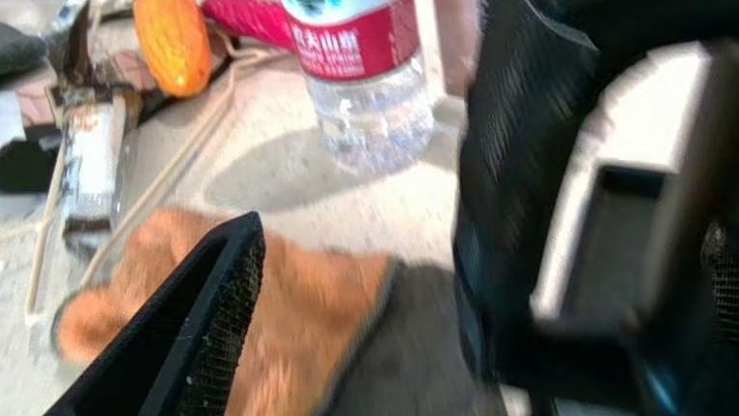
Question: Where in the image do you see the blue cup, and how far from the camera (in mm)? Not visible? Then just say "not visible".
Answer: not visible

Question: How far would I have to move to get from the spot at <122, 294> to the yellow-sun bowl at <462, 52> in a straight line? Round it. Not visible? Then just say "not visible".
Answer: not visible

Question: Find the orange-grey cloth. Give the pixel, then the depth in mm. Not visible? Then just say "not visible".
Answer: <297, 328>, 239 millimeters

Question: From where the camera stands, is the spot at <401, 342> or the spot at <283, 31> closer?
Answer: The spot at <401, 342>.

